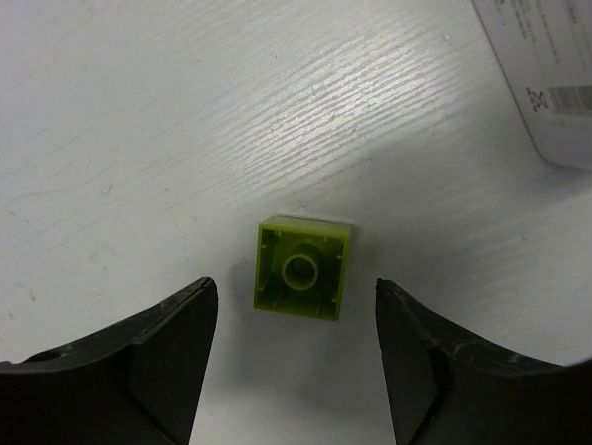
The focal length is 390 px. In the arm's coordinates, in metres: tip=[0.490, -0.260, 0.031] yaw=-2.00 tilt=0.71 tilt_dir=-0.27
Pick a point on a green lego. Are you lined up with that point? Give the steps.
Green lego: at (301, 252)
Going straight down, the gripper lands at: (294, 287)
Error right in the image ≈ 0.004 m
Error up in the image ≈ 0.015 m
Image right, in the arm's axes = (cos(yaw), sin(yaw)) = (cos(-2.00), sin(-2.00)) = (-0.416, -0.909)
Image up, in the arm's axes = (-sin(yaw), cos(yaw)) = (0.909, -0.416)
Move = error right × image right + error up × image up = 0.004 × (-0.416, -0.909) + 0.015 × (0.909, -0.416) = (0.012, -0.010) m
Goal = tip + move = (0.490, -0.260) + (0.012, -0.010) = (0.502, -0.270) m
Distance to move = √(0.012² + (-0.010)²) = 0.016 m
Lined up (within 0.02 m)? 0.016 < 0.02, so yes
